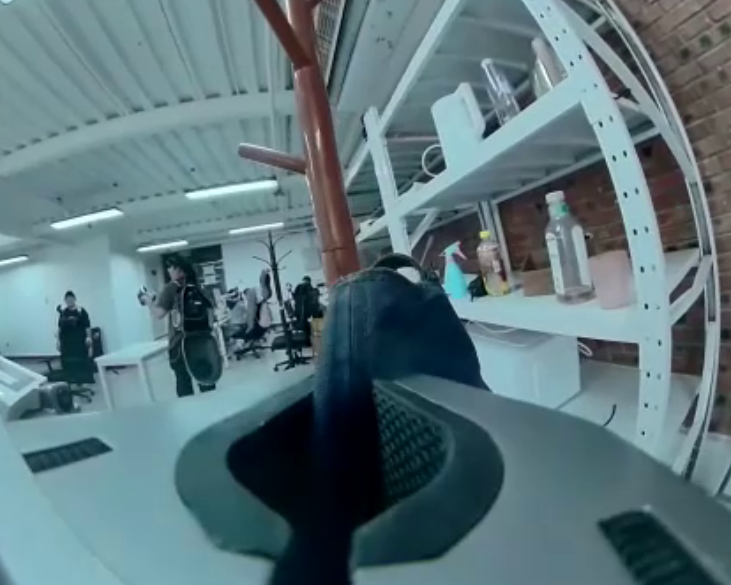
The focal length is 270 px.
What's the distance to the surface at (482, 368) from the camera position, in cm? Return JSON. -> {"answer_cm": 85.9}
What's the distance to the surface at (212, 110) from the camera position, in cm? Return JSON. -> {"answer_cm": 162.4}
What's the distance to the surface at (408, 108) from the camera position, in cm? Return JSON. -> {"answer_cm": 93.4}
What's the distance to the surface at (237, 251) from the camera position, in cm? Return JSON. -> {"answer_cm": 452.8}
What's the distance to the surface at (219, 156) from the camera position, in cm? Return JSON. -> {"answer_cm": 259.3}
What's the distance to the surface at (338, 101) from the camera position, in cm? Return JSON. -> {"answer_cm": 173.7}
